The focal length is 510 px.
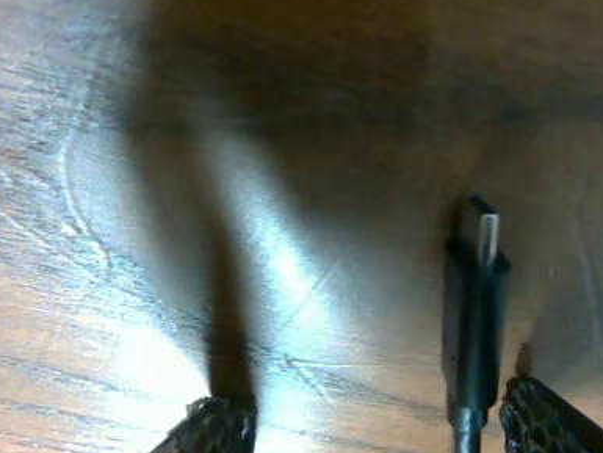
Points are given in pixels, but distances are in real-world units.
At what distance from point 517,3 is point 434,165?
0.068ft

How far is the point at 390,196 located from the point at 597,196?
29 mm

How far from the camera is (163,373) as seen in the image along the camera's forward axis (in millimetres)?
90

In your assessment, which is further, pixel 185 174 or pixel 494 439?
pixel 494 439

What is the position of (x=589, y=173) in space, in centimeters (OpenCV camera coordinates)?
(3.8, -0.7, 6.4)

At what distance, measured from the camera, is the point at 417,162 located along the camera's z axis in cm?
6.4

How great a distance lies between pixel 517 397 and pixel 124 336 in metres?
0.07

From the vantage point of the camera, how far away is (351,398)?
0.09 metres

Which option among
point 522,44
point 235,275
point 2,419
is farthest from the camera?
point 2,419

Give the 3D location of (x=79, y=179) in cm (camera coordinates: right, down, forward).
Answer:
(-2.8, -0.6, 6.8)

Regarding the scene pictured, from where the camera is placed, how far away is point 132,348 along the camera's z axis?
0.09 meters

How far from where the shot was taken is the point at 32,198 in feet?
0.23

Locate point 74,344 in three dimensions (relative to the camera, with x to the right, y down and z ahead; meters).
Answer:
(-0.037, 0.019, 0.086)

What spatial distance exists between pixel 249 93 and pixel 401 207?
0.97 inches

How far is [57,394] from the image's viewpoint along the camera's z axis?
94 millimetres

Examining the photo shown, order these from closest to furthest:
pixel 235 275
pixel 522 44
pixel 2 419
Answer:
1. pixel 522 44
2. pixel 235 275
3. pixel 2 419

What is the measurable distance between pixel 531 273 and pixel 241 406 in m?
0.06

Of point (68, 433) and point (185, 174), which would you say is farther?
point (68, 433)

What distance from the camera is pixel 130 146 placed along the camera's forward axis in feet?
0.21

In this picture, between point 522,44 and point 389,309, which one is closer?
point 522,44

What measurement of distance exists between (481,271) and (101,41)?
0.05 metres

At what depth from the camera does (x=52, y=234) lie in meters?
0.07

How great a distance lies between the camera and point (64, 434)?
102mm
